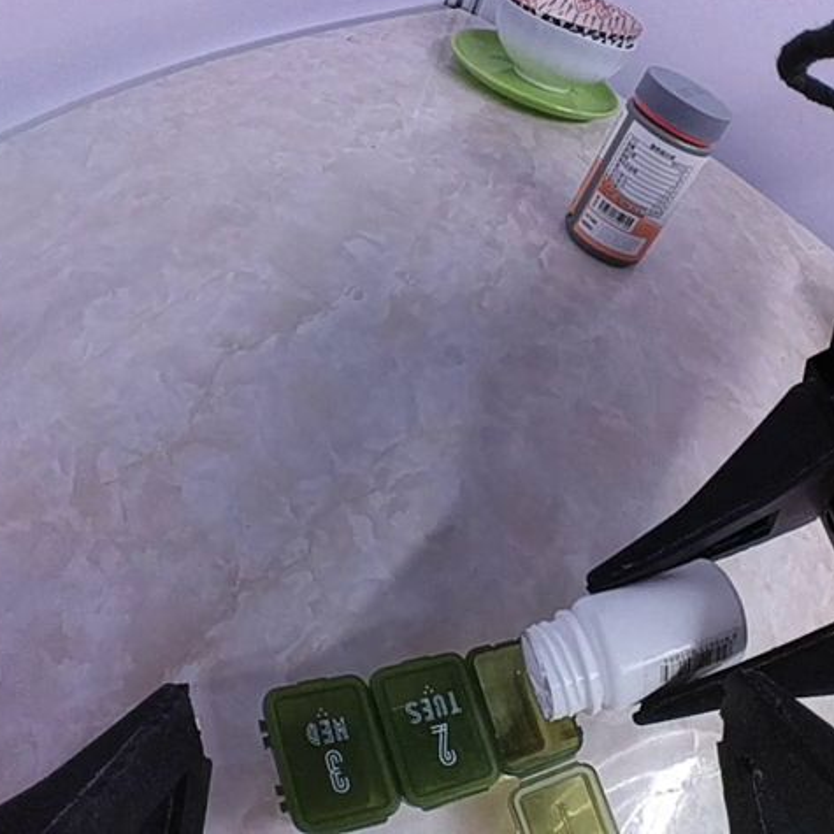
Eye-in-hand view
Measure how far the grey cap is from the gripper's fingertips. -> About 28.5cm.
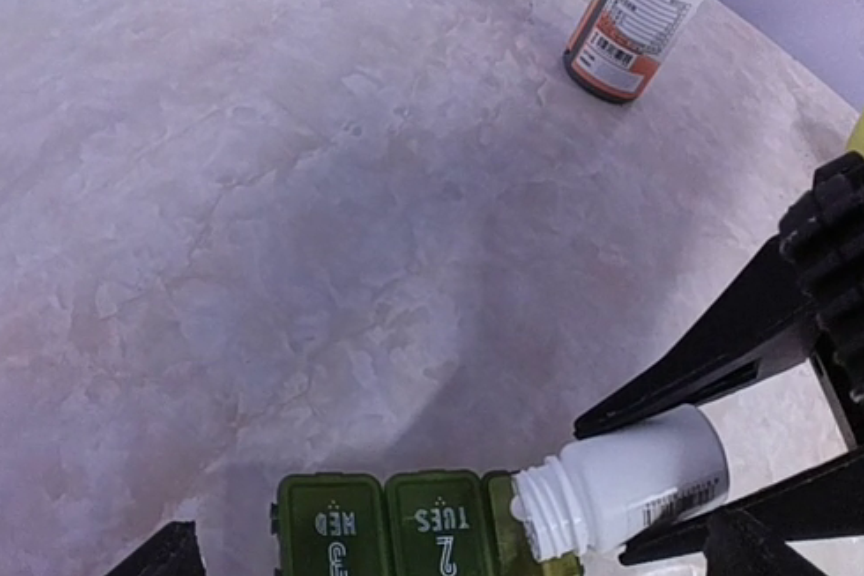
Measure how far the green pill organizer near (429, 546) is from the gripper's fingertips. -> About 6.8cm.
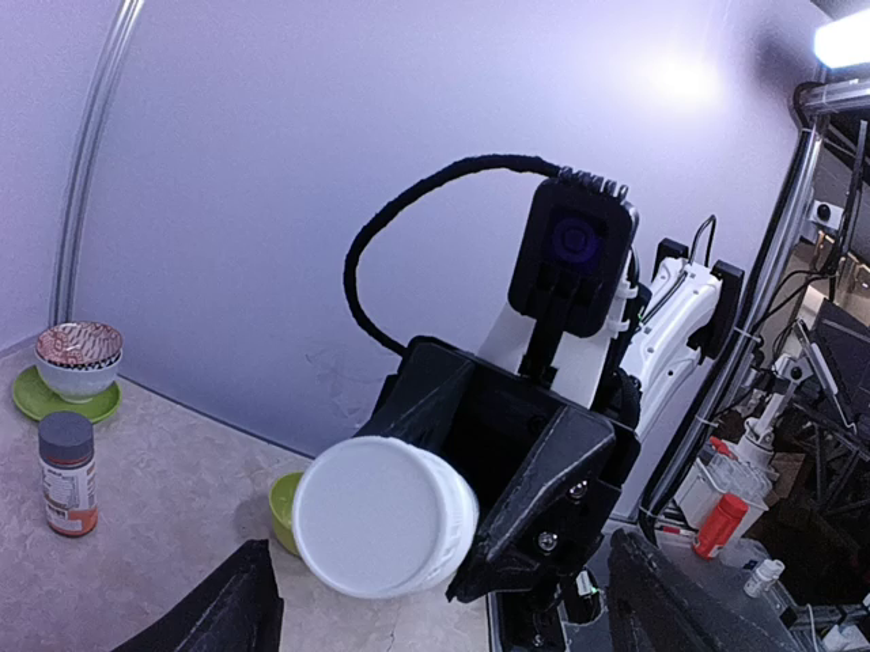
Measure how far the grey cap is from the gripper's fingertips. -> About 37.2cm.
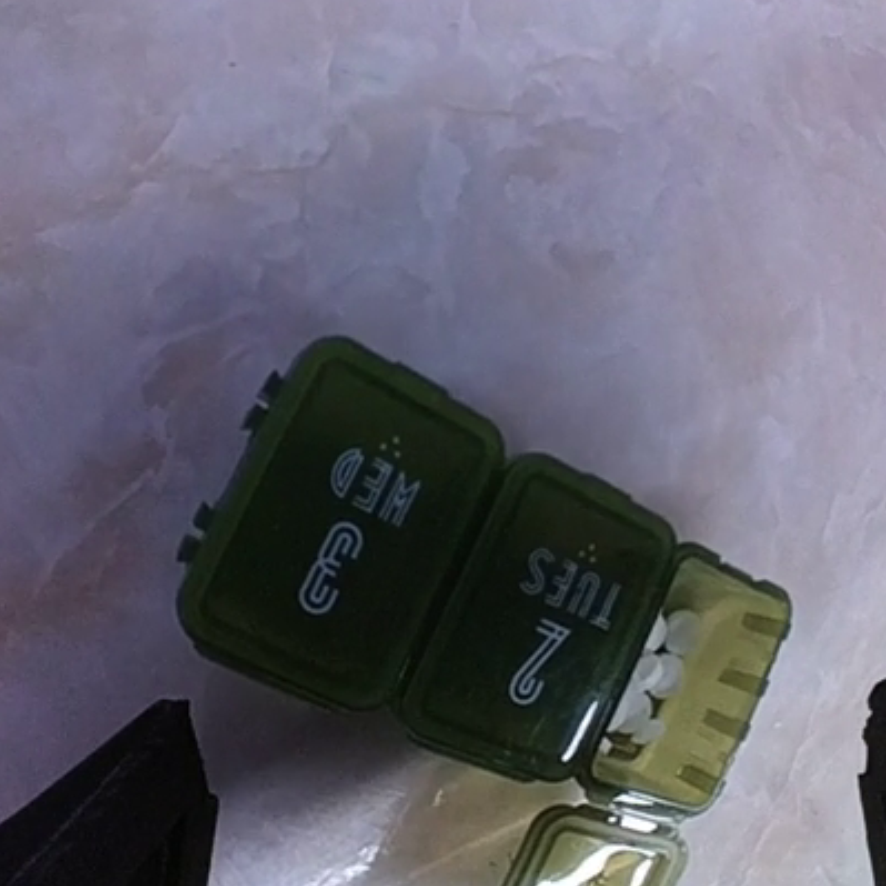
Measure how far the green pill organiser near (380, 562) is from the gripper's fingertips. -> About 3.3cm.
